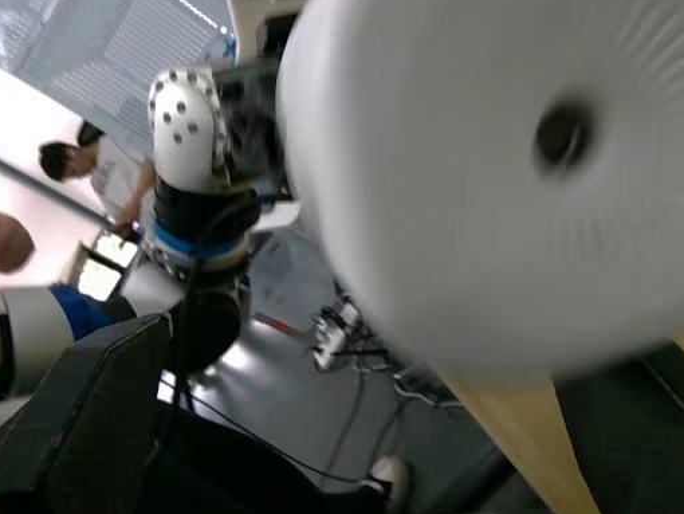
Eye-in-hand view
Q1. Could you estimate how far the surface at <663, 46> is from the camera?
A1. Depth: 64 millimetres.

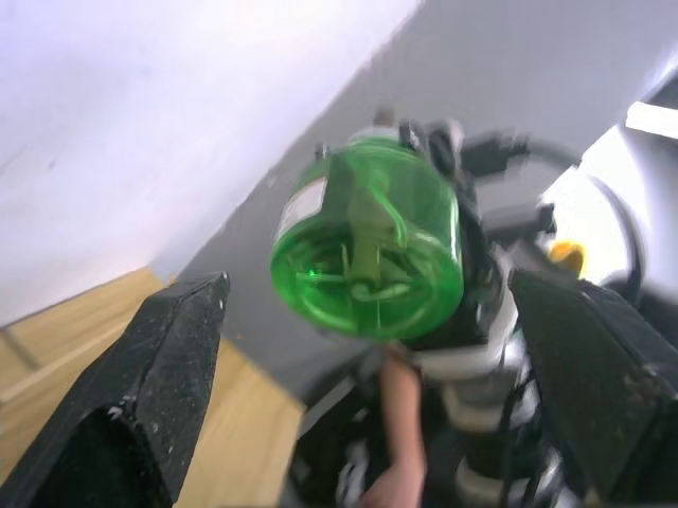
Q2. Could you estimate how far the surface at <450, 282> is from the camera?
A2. Depth: 119 millimetres.

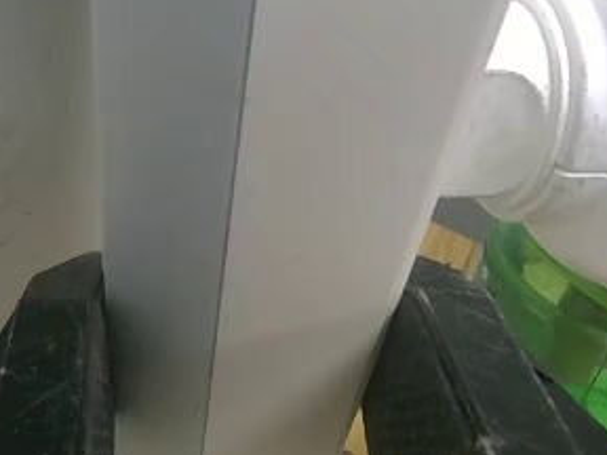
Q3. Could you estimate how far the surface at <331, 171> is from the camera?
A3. Depth: 67 millimetres.

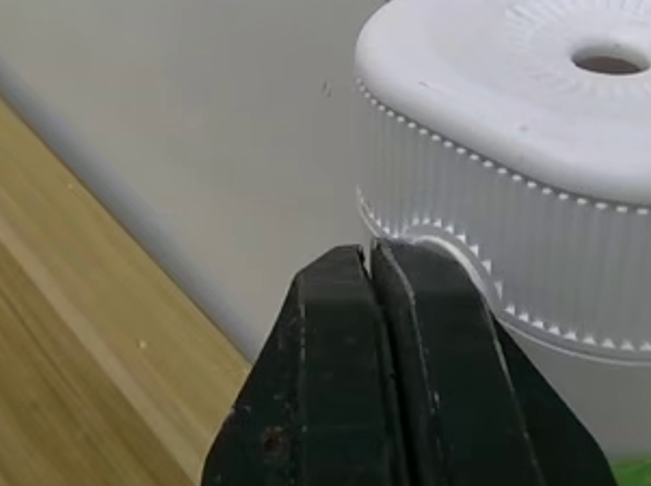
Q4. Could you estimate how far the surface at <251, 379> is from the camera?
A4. Depth: 77 millimetres.

